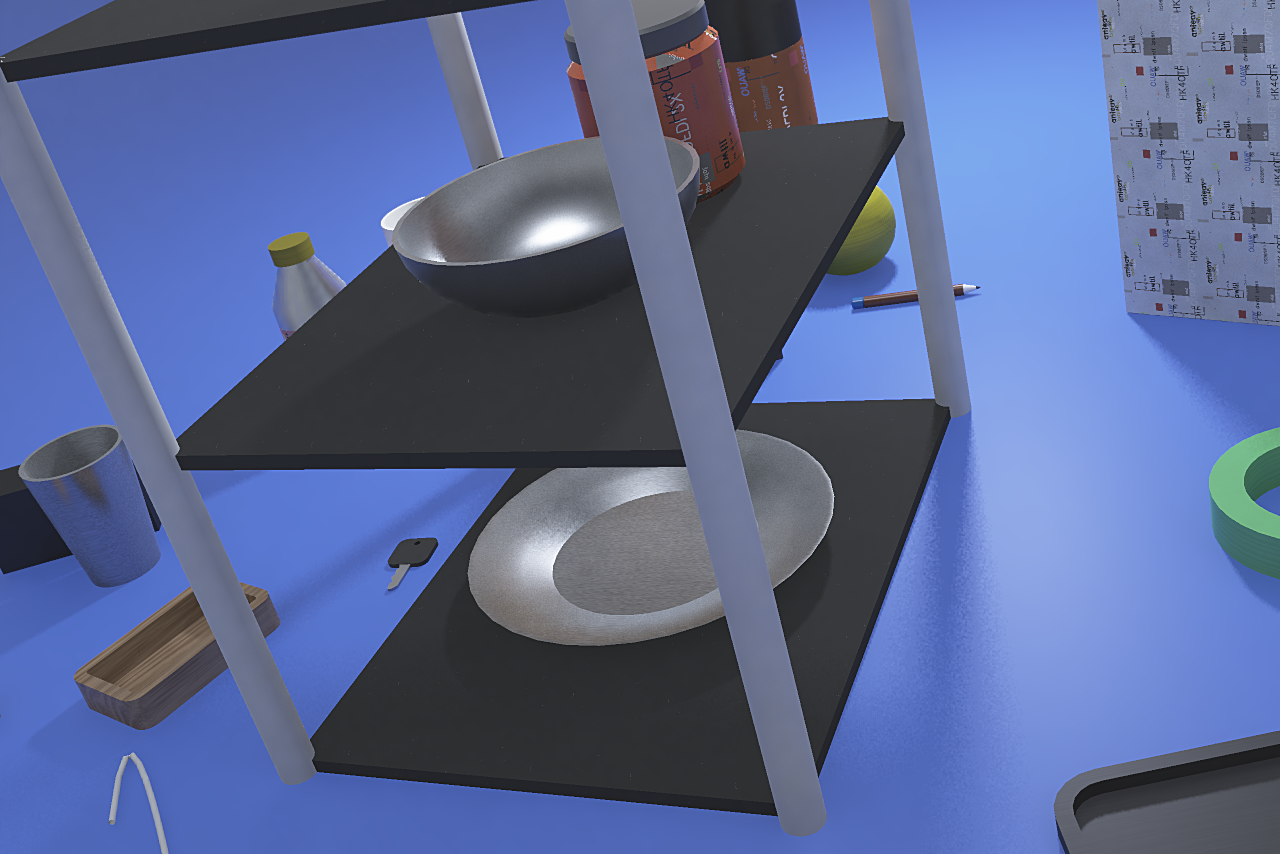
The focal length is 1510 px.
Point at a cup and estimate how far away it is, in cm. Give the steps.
Location: (95, 503)
Endpoints: (61, 436), (129, 581)
Apparent span = sqrt((129 - 61)^2 + (581 - 436)^2) = 160 px
True span ≈ 10.6 cm
Depth = focal length * true span / apparent span = 1510 * 10.6 / 160 = 100.0 cm
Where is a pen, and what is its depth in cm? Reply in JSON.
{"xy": [902, 297], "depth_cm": 106.4}
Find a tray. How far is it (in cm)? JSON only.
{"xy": [162, 661], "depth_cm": 88.7}
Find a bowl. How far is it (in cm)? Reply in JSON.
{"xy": [530, 222], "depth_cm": 78.2}
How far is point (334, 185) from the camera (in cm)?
164.8
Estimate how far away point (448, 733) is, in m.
0.76
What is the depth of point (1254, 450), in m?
0.77
